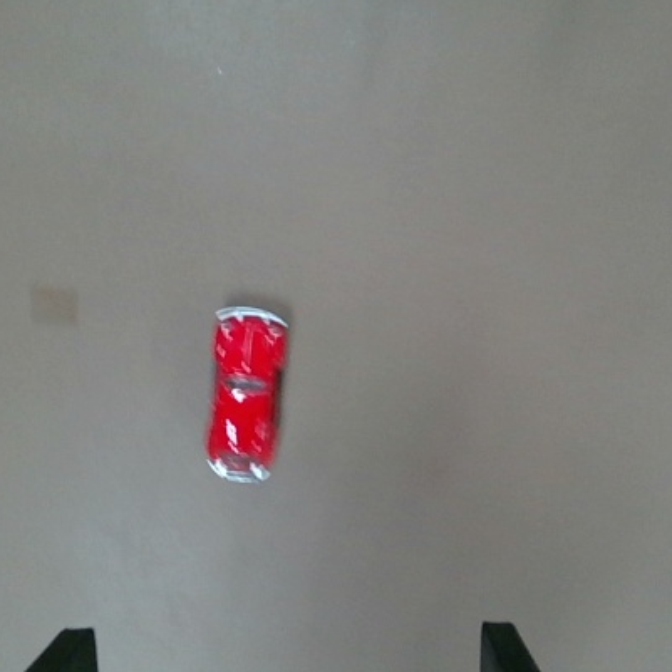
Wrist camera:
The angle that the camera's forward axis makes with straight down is 13°.
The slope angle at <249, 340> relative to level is 16°.
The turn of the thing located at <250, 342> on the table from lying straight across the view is 83°.
